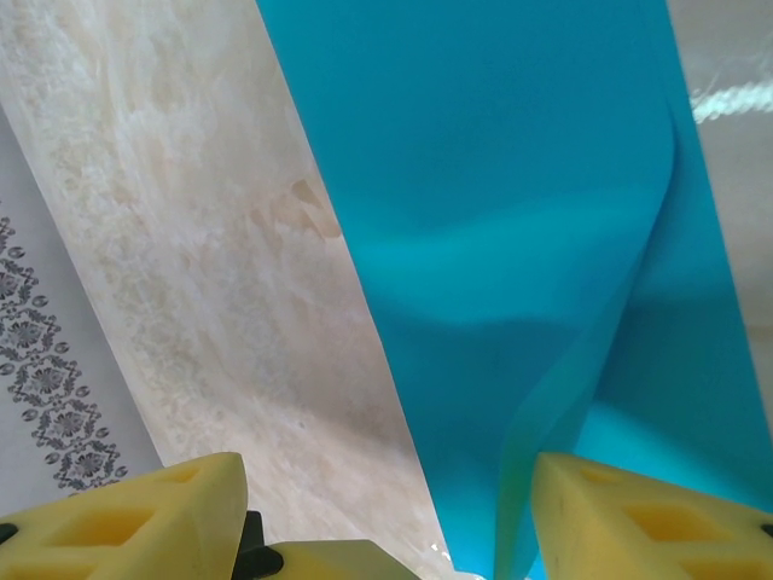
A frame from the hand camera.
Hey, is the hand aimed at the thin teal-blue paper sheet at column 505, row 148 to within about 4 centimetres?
Nope.
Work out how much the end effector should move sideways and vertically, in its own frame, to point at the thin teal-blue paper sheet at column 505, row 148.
Right by 2 centimetres; up by 6 centimetres.
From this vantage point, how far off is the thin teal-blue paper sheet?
10 centimetres.
